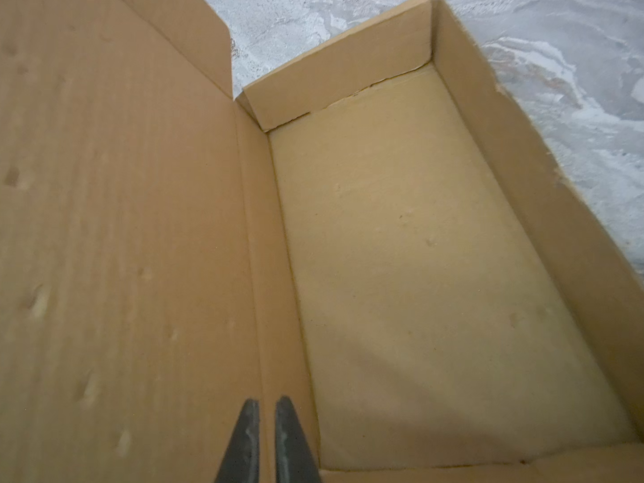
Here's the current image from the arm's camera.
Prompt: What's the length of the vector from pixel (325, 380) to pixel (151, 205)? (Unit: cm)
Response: Somewhere around 15.2 cm.

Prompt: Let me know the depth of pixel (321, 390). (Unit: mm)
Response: It's 202 mm away.

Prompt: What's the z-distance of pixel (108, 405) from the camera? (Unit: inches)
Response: About 3.4 in from the camera.

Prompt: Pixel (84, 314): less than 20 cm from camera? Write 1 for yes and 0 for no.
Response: 1

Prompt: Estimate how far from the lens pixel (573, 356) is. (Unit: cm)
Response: Its depth is about 18.3 cm.

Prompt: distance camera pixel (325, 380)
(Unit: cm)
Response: Close to 20.4 cm.

